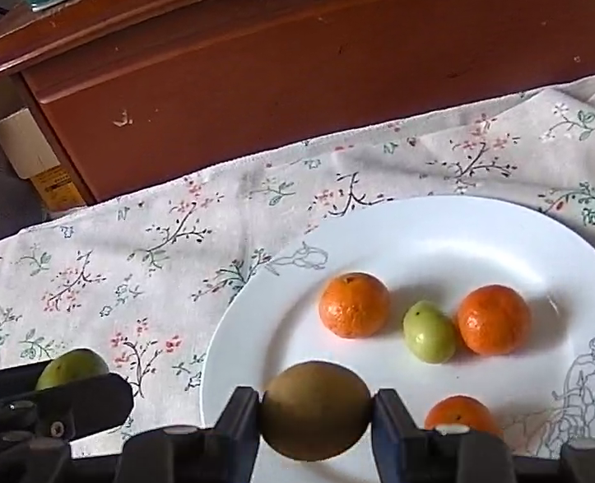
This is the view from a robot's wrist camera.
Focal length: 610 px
| depth of the brown kiwi @ [317, 422] | 13.5 cm |
| sensor-to-small green fruit @ [428, 333] distance | 26.5 cm |
| measured depth of the surface at [217, 6] | 36.1 cm |
| distance camera to the surface at [430, 142] | 40.2 cm |
